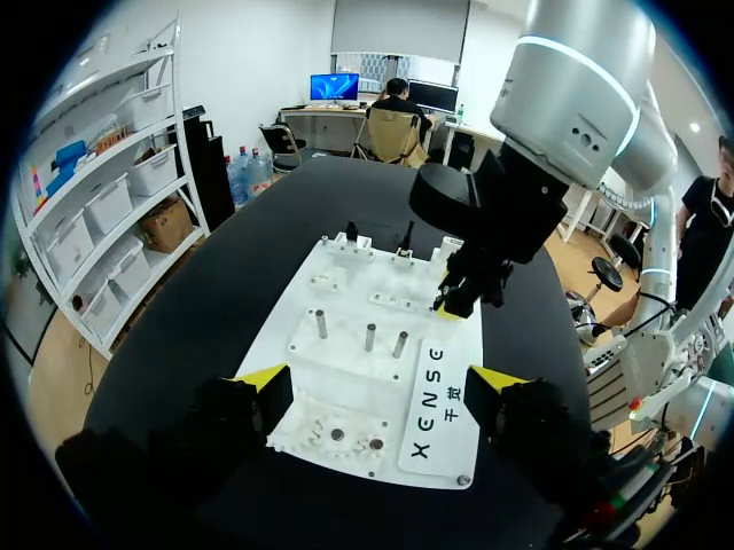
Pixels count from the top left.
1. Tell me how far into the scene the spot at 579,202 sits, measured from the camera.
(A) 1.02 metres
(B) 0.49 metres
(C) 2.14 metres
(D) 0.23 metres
C
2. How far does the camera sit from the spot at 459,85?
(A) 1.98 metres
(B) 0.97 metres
A
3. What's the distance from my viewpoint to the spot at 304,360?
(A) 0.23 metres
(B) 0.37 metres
A
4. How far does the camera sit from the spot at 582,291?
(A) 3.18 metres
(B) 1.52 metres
B
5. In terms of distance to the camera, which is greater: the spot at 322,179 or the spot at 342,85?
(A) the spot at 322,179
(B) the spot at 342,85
B
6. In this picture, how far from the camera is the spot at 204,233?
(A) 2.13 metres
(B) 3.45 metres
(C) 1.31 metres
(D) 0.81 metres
C
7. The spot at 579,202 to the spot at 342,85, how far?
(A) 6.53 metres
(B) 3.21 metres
B
